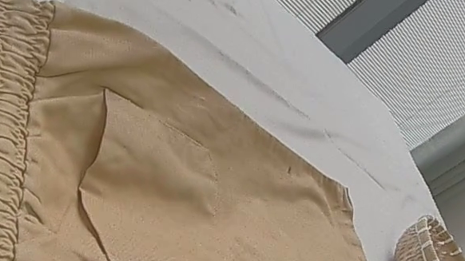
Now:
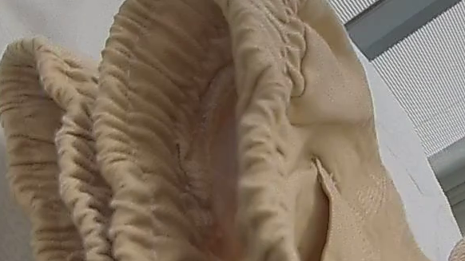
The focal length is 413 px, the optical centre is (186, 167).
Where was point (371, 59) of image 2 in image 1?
[369, 43]
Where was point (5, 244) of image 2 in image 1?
hidden
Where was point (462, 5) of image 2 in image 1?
out of view
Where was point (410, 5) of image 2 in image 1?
out of view
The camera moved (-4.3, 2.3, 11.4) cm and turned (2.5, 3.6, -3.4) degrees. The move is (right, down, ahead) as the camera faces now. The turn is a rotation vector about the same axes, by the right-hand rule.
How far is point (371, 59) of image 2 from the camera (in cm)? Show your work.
Same point in image 1: (369, 43)
Lens distortion: too large to triangulate
Depth by eye ≈ 131.0 cm
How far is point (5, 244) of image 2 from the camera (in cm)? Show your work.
Same point in image 1: hidden, so can't triangulate
Depth by eye ≈ 9.7 cm
